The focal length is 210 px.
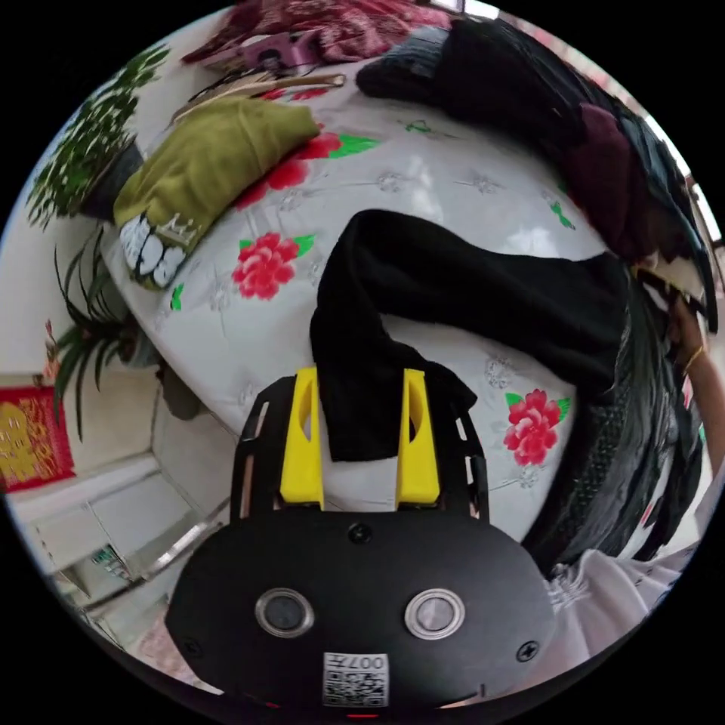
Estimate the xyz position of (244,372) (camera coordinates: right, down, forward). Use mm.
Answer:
(-130, 4, 205)

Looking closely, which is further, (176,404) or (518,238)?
(176,404)

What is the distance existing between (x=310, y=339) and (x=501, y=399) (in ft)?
0.660

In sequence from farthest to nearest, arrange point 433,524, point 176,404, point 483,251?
1. point 176,404
2. point 483,251
3. point 433,524

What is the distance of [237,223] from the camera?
205mm

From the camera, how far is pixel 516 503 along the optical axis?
183mm

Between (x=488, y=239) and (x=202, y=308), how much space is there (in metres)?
0.345

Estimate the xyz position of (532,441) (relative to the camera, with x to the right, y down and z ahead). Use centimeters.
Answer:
(18.6, 8.1, 18.4)

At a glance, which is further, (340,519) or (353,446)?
(353,446)

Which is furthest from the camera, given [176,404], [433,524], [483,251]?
[176,404]

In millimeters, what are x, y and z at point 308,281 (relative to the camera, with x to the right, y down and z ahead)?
(-58, -89, 201)

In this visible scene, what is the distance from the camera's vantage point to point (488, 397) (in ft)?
0.618

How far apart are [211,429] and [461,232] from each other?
4.928ft

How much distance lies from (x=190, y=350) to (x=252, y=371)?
102 millimetres

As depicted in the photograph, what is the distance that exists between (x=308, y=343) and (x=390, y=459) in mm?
139

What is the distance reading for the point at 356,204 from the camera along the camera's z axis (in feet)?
0.642

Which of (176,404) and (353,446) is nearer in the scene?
(353,446)

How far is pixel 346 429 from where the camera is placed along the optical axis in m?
0.190

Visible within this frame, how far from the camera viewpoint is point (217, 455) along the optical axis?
1093mm

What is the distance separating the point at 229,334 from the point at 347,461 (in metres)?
0.186

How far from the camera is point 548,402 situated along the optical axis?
0.602ft

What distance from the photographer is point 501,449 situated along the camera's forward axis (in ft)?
0.613

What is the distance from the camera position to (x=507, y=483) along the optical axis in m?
0.185
